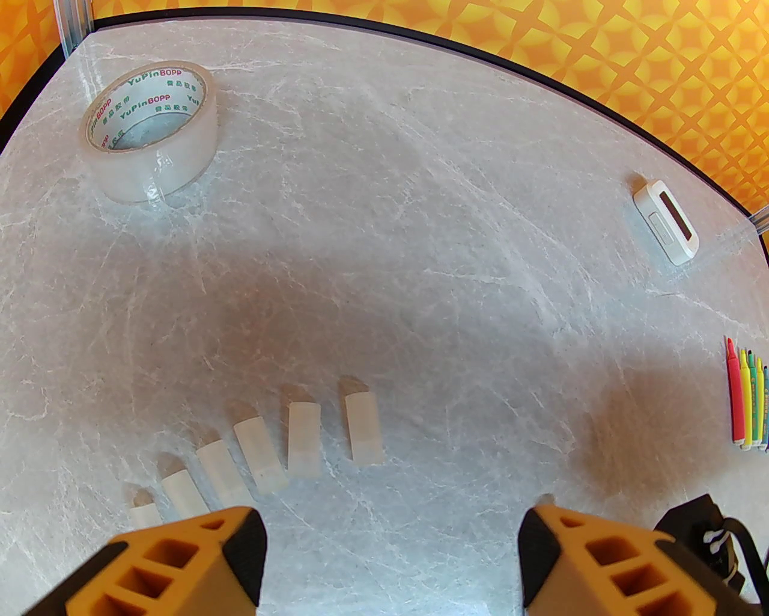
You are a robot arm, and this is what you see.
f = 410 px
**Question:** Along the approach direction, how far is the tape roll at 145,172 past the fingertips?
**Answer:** 0.146 m.

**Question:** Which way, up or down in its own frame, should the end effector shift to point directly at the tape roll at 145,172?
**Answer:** Up.

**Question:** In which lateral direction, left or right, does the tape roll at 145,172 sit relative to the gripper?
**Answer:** Left.

